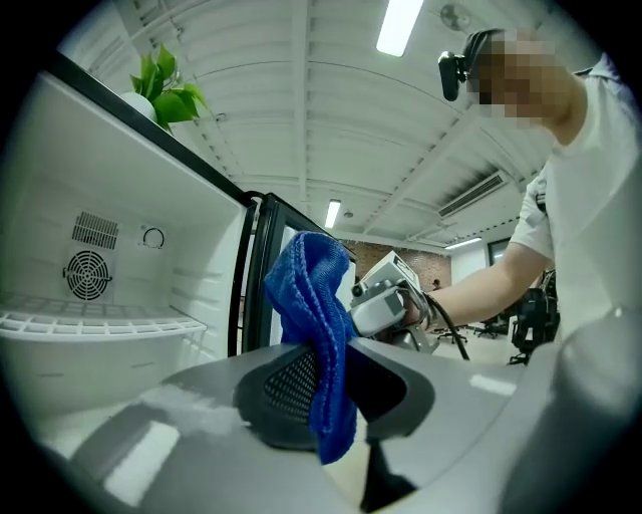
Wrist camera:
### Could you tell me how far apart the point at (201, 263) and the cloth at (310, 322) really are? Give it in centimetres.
~23.8 centimetres

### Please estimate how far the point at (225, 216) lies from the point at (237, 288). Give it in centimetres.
~11.6 centimetres

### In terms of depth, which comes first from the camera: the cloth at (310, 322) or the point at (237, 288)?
the cloth at (310, 322)

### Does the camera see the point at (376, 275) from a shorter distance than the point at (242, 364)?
nope

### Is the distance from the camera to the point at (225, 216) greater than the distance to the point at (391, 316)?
yep

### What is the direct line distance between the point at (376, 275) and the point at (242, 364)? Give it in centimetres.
~18.4 centimetres

